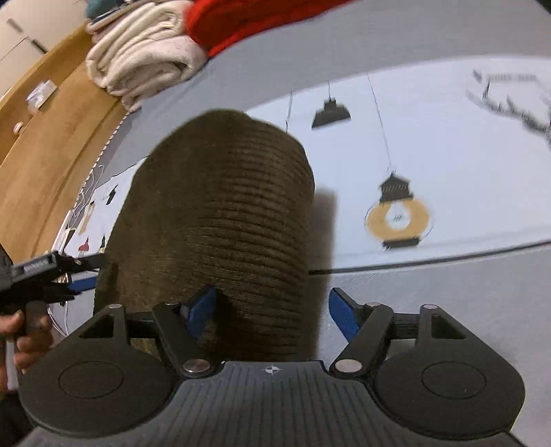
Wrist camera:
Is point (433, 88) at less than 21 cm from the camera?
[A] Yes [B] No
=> B
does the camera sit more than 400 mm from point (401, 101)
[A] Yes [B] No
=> B
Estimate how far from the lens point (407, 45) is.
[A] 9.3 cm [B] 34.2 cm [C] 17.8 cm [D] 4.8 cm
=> B
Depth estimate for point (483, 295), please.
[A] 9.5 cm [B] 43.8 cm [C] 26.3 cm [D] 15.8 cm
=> D
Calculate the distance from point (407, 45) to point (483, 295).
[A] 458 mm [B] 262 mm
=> A
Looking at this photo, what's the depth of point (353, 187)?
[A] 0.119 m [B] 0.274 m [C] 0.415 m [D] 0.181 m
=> B
